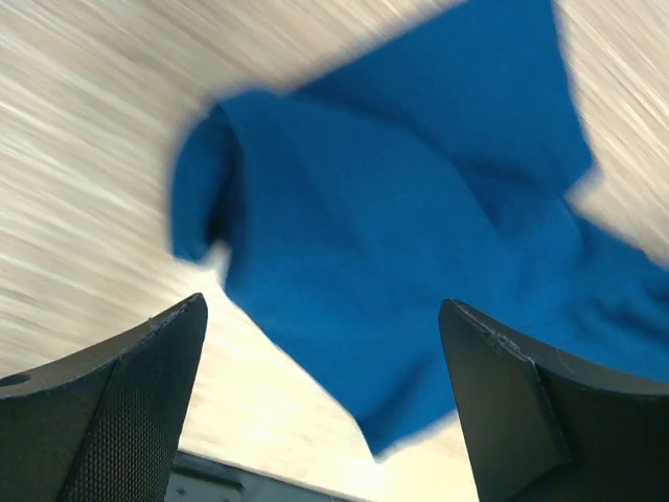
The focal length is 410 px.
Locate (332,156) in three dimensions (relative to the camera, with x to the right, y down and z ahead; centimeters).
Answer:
(-0.2, -5.9, 25.2)

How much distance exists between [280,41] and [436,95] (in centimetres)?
10.7

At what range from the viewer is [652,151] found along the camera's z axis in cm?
33.0

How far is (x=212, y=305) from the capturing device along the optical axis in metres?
0.286

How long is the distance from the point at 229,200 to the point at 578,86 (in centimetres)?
26.1

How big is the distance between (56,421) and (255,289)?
0.200 m

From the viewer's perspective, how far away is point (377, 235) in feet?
0.890

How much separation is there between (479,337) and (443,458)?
1.122ft

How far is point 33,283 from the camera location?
25.3cm

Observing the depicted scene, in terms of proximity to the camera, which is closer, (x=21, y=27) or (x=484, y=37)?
(x=21, y=27)

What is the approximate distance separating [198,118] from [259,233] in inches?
3.04

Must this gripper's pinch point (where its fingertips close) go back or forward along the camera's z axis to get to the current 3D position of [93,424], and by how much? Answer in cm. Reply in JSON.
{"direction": "back", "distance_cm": 7.4}

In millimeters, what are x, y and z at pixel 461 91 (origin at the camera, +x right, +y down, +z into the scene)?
(85, -109, 276)

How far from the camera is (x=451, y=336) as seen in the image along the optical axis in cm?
13.6

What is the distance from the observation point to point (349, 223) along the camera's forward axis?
0.868 feet

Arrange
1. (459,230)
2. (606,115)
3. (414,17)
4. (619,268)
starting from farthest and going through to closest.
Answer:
(619,268), (606,115), (459,230), (414,17)

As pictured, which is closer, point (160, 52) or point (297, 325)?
point (160, 52)

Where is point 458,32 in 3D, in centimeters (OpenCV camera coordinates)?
(7.9, -14.2, 26.2)

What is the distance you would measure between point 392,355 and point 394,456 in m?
0.120

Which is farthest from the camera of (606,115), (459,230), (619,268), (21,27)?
(619,268)

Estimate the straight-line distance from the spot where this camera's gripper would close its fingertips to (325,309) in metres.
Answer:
0.134

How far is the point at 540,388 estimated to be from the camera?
7.9 centimetres

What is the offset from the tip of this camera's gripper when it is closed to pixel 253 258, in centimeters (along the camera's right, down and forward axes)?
(-4.8, -1.5, 10.6)

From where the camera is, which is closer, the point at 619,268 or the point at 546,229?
the point at 546,229

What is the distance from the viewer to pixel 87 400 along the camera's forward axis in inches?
2.89

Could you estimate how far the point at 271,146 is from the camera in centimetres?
24.3

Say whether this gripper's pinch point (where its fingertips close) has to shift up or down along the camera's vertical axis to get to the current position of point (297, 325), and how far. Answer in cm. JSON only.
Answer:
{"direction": "down", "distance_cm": 3.3}
